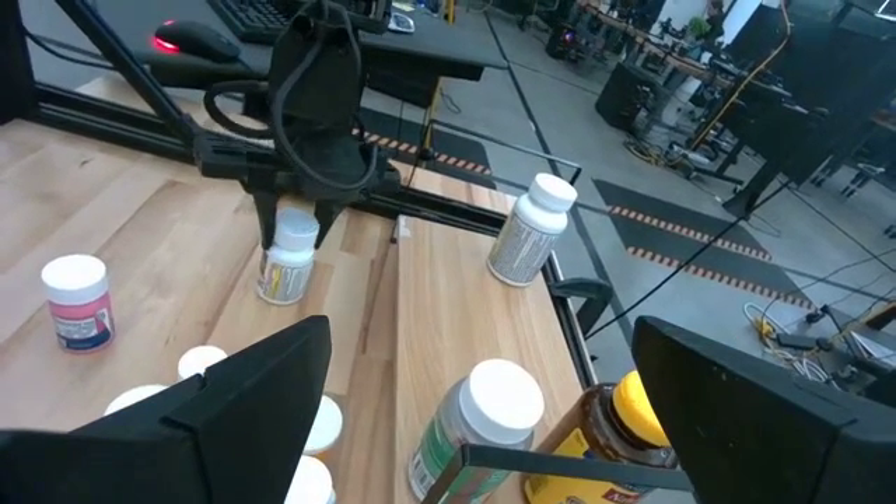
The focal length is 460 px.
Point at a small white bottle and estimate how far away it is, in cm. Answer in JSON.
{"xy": [287, 259], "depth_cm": 44.9}
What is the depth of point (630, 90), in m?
4.53
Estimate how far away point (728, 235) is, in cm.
346.7
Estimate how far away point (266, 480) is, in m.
0.08
